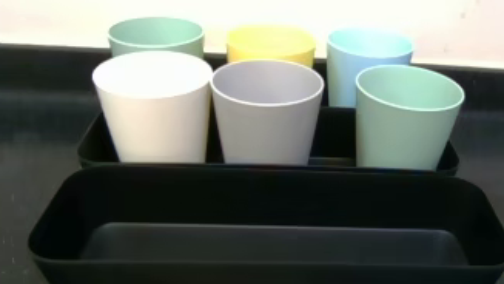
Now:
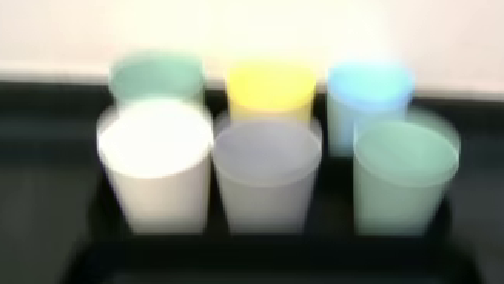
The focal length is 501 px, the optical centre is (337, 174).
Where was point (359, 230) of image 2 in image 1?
[364, 167]
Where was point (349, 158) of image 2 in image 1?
[351, 106]
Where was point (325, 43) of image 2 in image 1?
[325, 12]
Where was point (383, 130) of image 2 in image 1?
[385, 69]
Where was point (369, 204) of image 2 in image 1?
[372, 147]
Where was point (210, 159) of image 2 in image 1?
[210, 96]
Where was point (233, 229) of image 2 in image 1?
[231, 161]
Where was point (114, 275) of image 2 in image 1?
[105, 213]
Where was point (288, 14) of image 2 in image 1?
out of view
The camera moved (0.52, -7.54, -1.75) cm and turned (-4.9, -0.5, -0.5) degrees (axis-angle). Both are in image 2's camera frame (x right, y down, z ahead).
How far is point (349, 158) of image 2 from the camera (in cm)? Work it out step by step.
Match in image 1: (351, 106)
Lens distortion: small
Corrected for the turn = (351, 106) rotated by (4.9, 0.5, 0.5) degrees = (356, 62)
Shift in y = 62 - 158 = -96 px
Pixels from centre = 62 - 174 = -112 px
Depth = (focal length * move down - pixels from centre * move ahead) / shift = (501 * (-7.54) - (-112) * (-1.75)) / (-96) = (-3777.54 - 196) / (-96) = -3973.54 / (-96) = 41.4 cm
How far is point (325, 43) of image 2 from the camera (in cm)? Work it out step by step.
Match in image 1: (325, 12)
Lens distortion: small
Corrected for the turn = (325, 12) rotated by (4.9, 0.5, 0.5) degrees = (331, -37)
Shift in y = -37 - 43 = -80 px
Pixels from centre = -37 - 174 = -211 px
Depth = (focal length * move down - pixels from centre * move ahead) / shift = (501 * (-7.54) - (-211) * (-1.75)) / (-80) = (-3777.54 - 369.25) / (-80) = -4146.79 / (-80) = 51.8 cm
